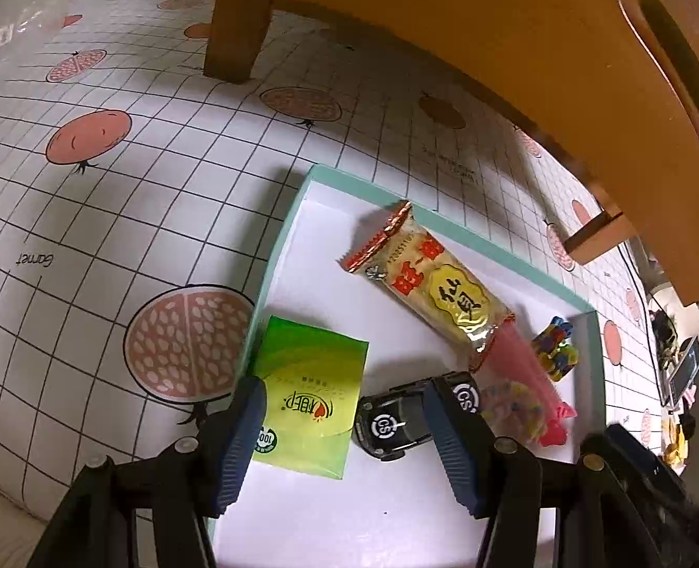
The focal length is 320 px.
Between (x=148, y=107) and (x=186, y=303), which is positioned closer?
(x=186, y=303)

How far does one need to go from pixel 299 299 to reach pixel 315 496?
10.2 centimetres

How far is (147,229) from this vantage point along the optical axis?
15.2 cm

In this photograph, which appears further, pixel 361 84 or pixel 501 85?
pixel 361 84

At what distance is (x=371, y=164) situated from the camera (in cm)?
24.1

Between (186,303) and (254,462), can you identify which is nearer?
(254,462)

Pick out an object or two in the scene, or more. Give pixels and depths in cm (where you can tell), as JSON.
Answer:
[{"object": "tray", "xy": [287, 235]}, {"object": "green packet", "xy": [311, 397], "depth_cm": 12.4}, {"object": "drawer", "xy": [527, 36]}]

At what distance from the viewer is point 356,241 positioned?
0.655ft

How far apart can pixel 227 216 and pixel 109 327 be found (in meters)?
0.091

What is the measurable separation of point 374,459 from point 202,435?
4.08 inches

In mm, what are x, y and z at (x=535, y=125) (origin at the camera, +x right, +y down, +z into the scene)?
(154, -133, 210)

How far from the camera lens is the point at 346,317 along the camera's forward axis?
0.575 ft

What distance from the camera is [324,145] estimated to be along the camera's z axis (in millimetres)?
230

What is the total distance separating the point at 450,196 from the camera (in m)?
0.266

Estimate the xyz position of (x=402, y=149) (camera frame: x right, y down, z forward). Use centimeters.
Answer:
(4.8, -12.2, 26.8)

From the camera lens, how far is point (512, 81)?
0.090 meters

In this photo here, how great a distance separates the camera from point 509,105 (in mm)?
203

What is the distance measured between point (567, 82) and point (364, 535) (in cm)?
22.2
